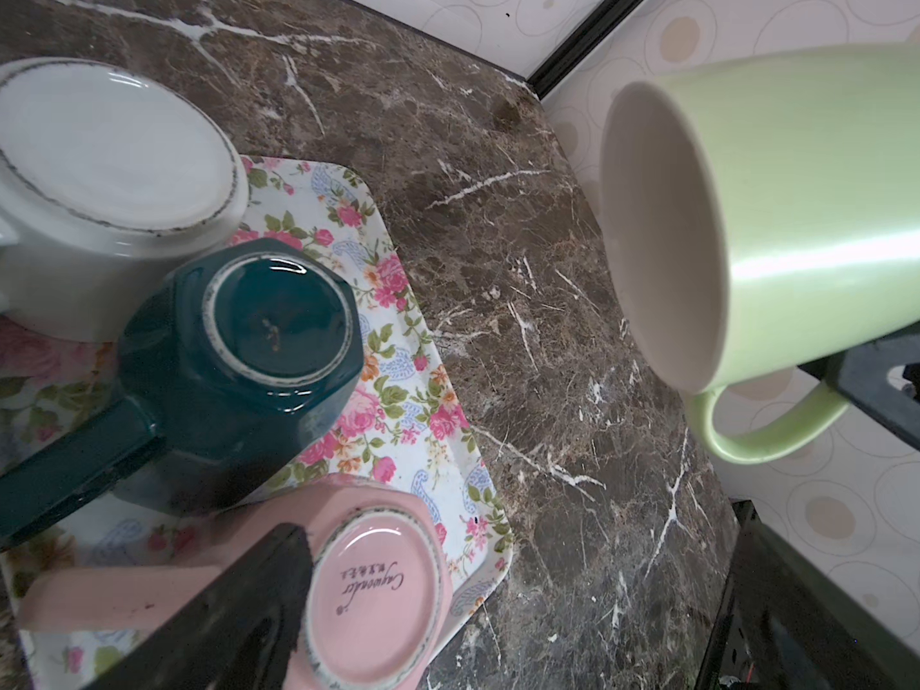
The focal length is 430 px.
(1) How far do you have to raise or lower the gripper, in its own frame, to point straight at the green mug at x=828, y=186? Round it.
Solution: It's 7 centimetres up.
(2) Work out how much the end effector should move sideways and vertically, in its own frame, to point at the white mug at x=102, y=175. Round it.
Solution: Go 15 centimetres left and 6 centimetres up.
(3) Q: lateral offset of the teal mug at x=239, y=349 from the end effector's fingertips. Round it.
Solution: Approximately 8 centimetres left.
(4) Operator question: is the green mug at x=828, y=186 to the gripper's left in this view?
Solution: no
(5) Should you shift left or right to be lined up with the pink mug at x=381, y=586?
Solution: Left for the pink mug at x=381, y=586.
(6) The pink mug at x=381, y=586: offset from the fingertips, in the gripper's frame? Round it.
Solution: It's 4 centimetres left, 5 centimetres down and 3 centimetres forward.
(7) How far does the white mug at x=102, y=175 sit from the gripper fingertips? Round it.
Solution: About 18 centimetres.
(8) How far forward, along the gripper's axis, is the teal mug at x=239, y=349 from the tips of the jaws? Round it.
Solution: Around 5 centimetres forward.
